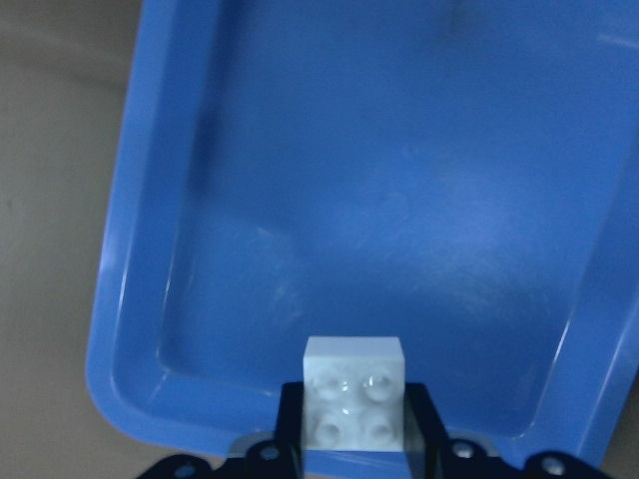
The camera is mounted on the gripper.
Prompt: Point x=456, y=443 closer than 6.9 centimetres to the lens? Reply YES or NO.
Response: NO

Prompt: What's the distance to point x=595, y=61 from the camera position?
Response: 23.1 centimetres

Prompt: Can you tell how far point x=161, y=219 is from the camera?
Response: 22.5 centimetres

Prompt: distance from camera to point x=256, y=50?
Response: 23.0 centimetres

